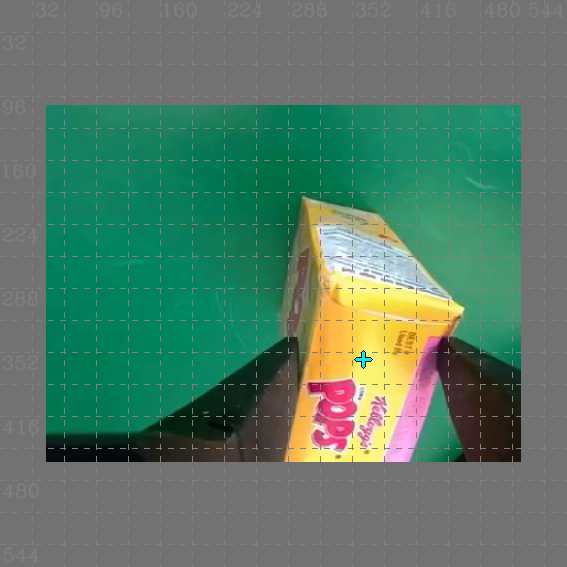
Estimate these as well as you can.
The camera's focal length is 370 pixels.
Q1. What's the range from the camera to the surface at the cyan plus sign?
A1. 9.5 centimetres

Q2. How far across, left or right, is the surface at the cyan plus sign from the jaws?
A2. Left 0.5 centimetres

